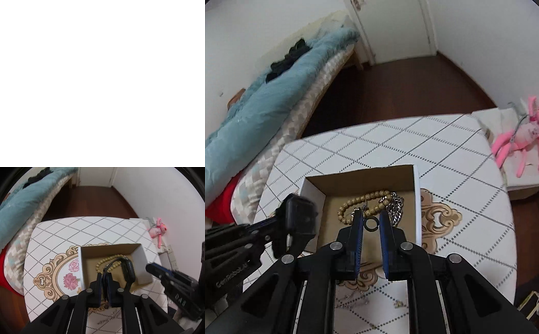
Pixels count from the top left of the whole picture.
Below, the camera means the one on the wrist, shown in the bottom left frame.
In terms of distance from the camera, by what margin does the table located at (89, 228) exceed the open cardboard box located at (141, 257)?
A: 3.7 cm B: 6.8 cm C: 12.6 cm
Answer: B
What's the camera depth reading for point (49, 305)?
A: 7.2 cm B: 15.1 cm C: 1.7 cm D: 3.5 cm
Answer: B
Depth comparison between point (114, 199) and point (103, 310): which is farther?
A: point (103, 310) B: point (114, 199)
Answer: B
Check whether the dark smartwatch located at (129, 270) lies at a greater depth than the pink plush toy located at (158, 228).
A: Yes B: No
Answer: B
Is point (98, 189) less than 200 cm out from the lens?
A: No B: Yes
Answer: B
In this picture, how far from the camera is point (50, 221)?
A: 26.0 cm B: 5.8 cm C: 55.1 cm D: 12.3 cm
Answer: A
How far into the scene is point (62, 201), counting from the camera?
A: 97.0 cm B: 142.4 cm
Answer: A
